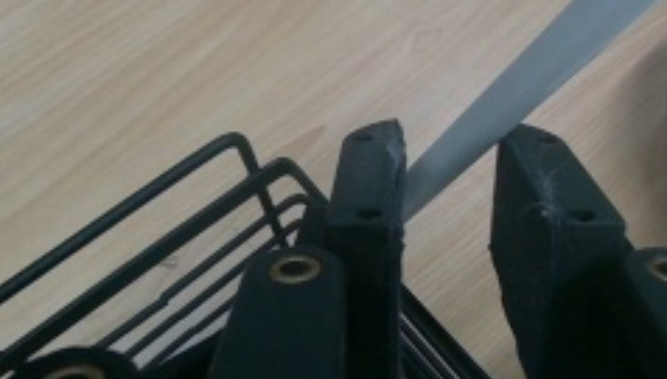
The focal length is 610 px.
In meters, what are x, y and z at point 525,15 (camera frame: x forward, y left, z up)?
(0.313, -0.103, 0.093)

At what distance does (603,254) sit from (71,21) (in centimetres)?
33.4

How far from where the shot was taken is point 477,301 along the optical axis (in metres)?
0.252

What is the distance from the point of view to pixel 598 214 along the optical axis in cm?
7.6

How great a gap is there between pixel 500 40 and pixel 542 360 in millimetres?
256

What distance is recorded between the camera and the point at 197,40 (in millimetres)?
326

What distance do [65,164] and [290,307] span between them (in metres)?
0.264

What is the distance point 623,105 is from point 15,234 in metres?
0.290

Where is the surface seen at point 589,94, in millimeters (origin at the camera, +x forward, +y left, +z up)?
(289, -128, 47)

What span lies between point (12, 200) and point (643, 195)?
0.289 meters

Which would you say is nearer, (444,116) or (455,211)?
(455,211)

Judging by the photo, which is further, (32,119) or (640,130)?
(32,119)

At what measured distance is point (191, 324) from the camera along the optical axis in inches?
10.20

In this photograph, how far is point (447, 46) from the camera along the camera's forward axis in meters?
0.309

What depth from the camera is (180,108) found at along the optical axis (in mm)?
308

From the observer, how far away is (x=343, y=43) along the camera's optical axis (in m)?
0.316

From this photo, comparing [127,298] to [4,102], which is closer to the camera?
[127,298]

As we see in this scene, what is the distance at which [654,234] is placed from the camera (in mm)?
255

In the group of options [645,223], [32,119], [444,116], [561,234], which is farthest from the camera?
[32,119]

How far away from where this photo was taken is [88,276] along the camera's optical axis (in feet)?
0.903

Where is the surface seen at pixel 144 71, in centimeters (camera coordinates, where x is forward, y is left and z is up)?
(32.0, 9.6, 6.1)

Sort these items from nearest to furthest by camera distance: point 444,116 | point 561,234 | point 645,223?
1. point 561,234
2. point 645,223
3. point 444,116

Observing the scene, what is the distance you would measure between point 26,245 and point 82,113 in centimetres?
7.0
